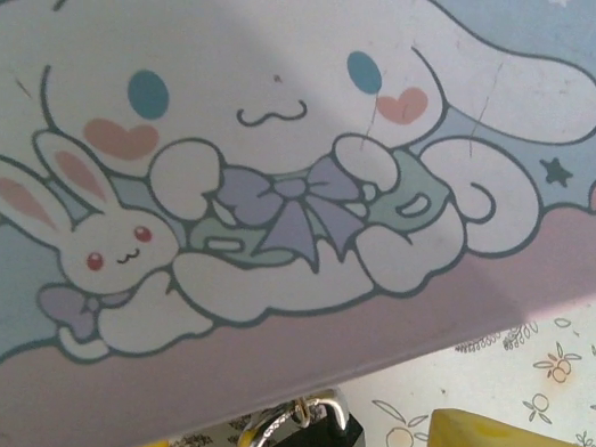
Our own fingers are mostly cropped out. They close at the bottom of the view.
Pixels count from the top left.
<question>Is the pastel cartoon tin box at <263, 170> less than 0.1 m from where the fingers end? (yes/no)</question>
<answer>Yes.</answer>
